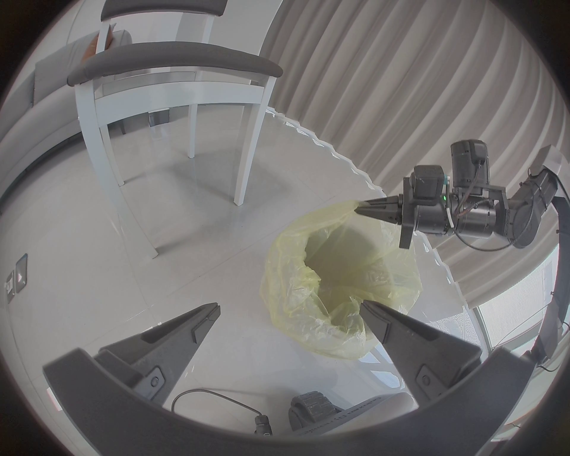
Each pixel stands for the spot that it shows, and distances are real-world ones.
- How far is it from the spot at <211, 98> over to the spot at <171, 132>?
- about 83.0 cm
- I want the one farther from the camera, the spot at <213, 286> or the spot at <327, 162>.
- the spot at <327, 162>
- Compute the depth of the spot at <171, 132> in camera coordinates.
- about 69.8 cm
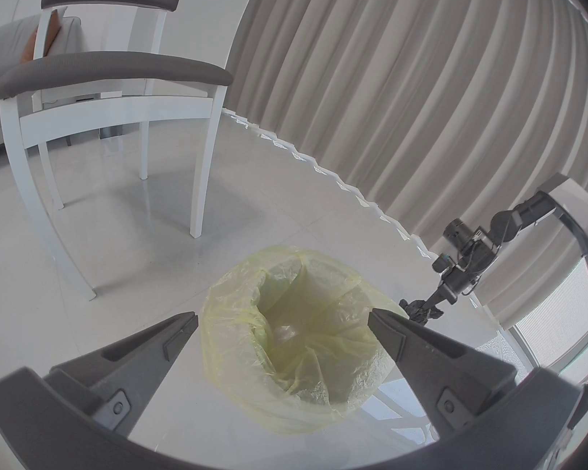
- How far is it from the spot at <305, 294> over to the spot at <370, 222>?
- about 89.1 cm
- I want the one farther from the camera, the spot at <370, 222> or the spot at <303, 123>.
- the spot at <303, 123>
- Compute the depth of the spot at <411, 294> in camera coordinates.
- about 77.3 cm
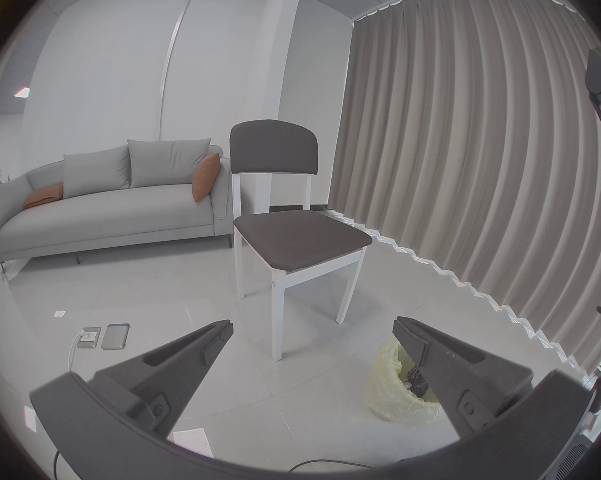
- How far is it from the spot at <284, 258> over to the spot at <301, 309>?
- about 50.4 cm
- I want the one farther from the camera, the spot at <396, 198> or the spot at <301, 309>.
- the spot at <396, 198>
- Compute the depth of the spot at <398, 84> in camera coordinates.
- about 120.0 cm
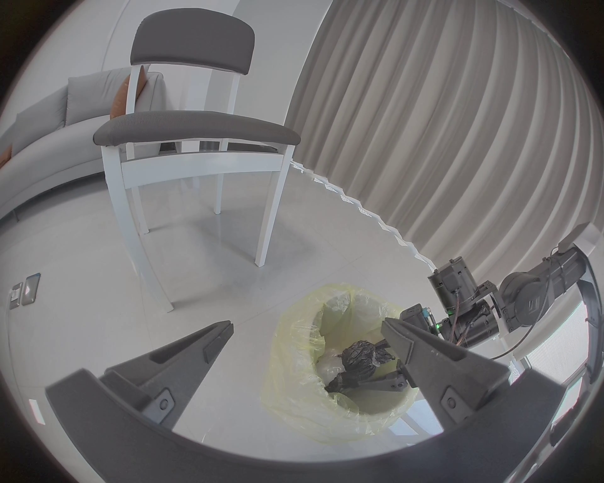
- How far is it from the spot at <232, 372> over to the spot at <265, 231>?
- about 40.2 cm
- I want the one farther from the camera, the spot at <232, 106> or the spot at <250, 109>.
- the spot at <250, 109>
- Compute the depth of the spot at <265, 231> in camera coordinates.
- about 49.9 cm
